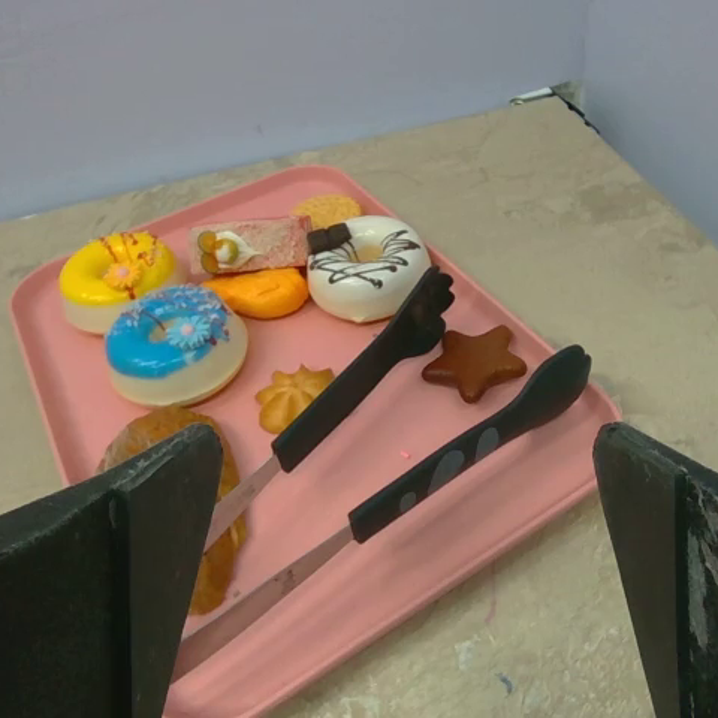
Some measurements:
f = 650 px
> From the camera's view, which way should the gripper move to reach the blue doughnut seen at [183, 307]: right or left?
Left.
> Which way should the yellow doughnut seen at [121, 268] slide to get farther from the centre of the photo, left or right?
Left.
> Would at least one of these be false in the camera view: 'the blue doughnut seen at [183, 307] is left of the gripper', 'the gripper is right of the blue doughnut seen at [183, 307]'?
No.
